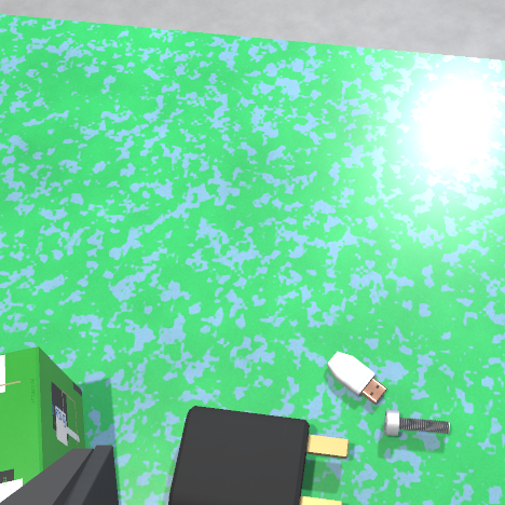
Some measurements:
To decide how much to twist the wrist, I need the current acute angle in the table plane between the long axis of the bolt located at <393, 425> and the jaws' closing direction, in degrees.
4
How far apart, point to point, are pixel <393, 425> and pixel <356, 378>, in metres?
0.024
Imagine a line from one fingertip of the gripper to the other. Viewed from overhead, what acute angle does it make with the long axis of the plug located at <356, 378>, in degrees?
39
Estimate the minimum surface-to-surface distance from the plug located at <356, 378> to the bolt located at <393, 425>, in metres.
0.005
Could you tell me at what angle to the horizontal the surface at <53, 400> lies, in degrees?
90
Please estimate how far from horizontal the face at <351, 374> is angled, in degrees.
0
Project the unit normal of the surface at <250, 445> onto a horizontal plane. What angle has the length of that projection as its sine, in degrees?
0
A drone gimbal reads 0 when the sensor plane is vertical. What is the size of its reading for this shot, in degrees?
61
